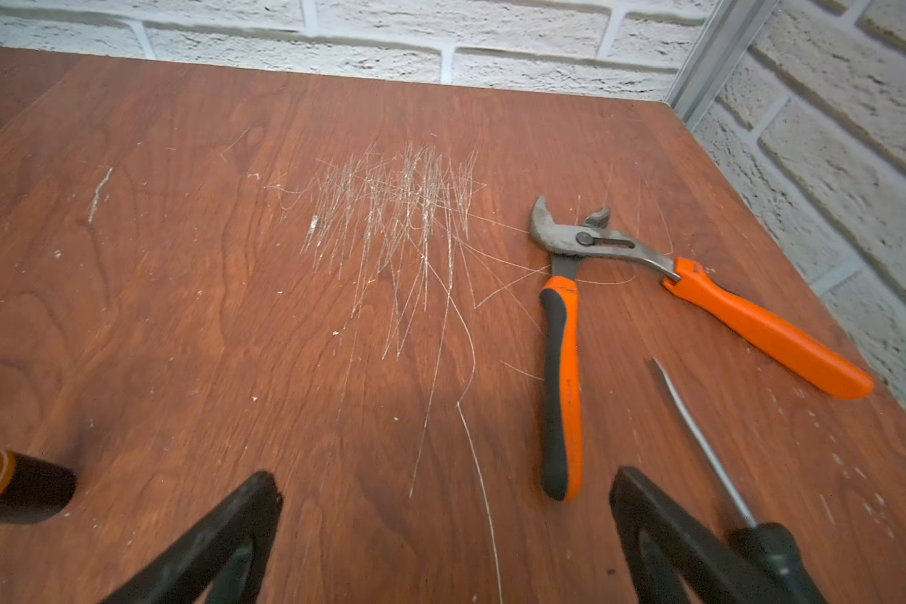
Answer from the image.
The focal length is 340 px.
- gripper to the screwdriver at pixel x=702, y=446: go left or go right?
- right
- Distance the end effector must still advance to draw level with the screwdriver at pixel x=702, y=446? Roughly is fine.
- 2 inches
